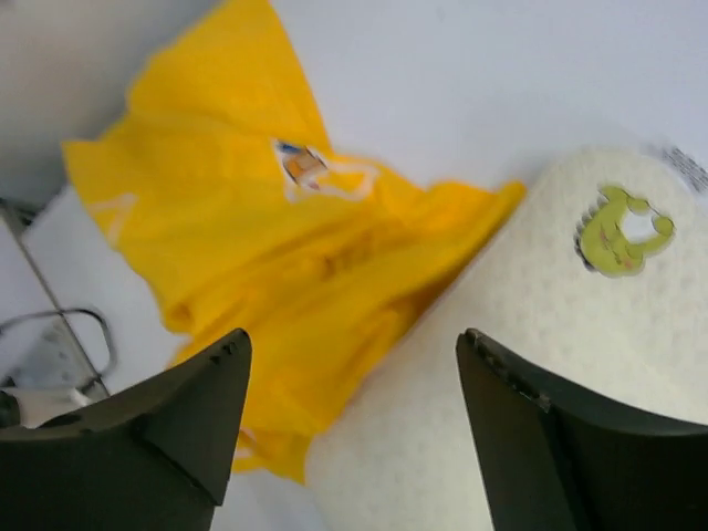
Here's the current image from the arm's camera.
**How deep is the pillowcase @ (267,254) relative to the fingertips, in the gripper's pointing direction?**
18.8 centimeters.

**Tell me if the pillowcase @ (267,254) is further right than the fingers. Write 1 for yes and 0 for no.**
0

